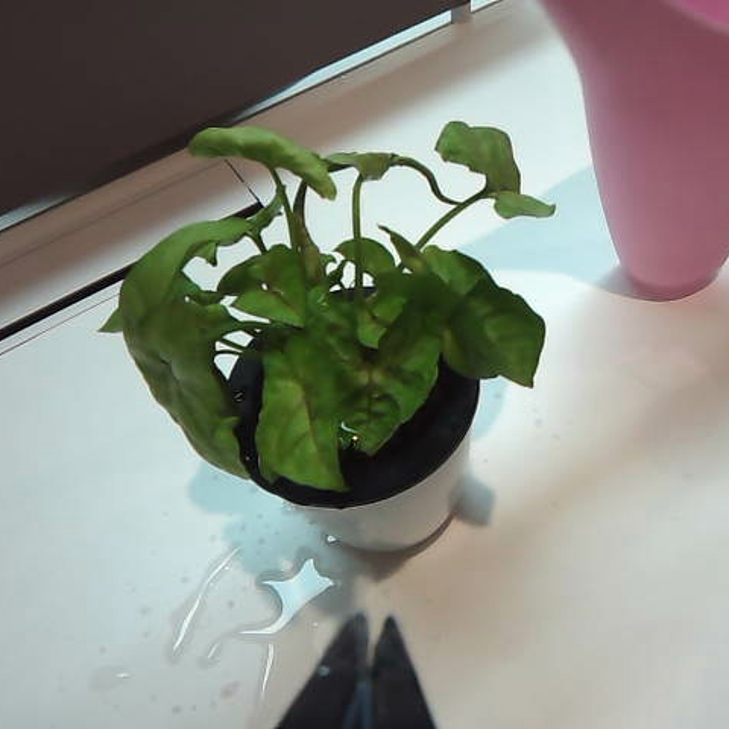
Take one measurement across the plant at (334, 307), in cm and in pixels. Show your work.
Real span ≈ 15.0 cm
Edge pixels: (114, 313), (524, 302)
Span in the image = √((524 - 114)² + (313 - 302)²) = 410 px
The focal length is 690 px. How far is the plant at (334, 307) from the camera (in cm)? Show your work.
Depth = focal length · real span / span in the image = 690 · 15.0 / 410 = 25.2 cm
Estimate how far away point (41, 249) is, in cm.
63.7
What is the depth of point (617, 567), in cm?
41.4
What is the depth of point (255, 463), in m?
0.334
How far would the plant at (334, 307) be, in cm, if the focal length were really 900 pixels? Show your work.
Depth = focal length · real span / span in the image = 900 · 15.0 / 410 = 32.9 cm
